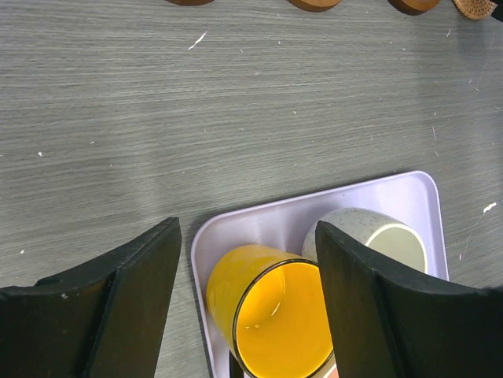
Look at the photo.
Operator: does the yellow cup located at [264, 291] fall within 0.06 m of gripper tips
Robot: No
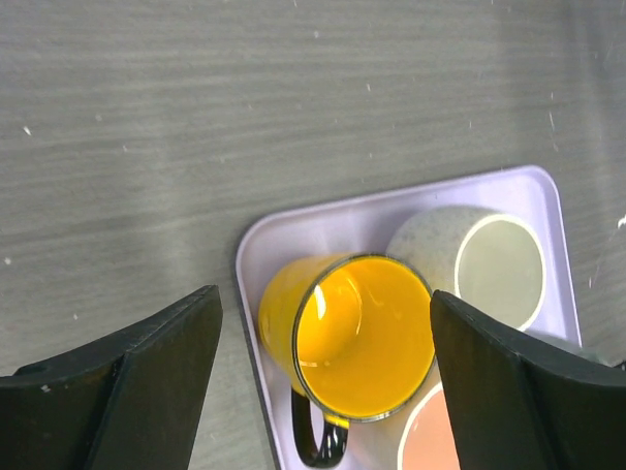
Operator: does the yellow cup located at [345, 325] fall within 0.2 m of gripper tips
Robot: Yes
